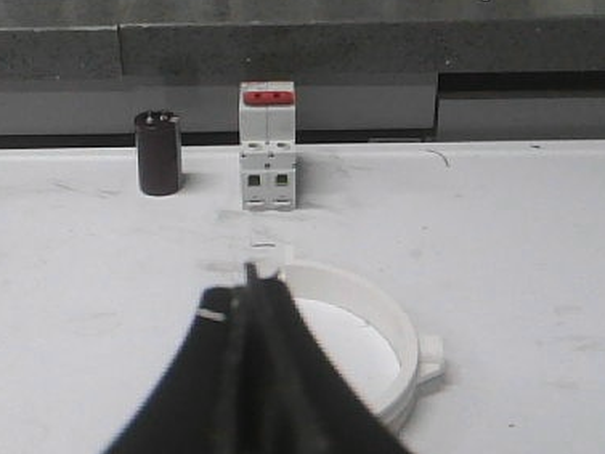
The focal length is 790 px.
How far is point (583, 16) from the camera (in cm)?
54.3
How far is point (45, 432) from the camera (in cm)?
34.6
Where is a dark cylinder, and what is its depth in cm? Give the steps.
Location: (158, 151)
Opposite edges: (157, 111), (157, 196)
Size in pixels = 196 - 111 = 85 px
Physical size ~ 5.7 cm
Distance = focal length * physical size / size in pixels = 790 * 5.7 / 85 = 53.0 cm
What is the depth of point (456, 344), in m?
0.388
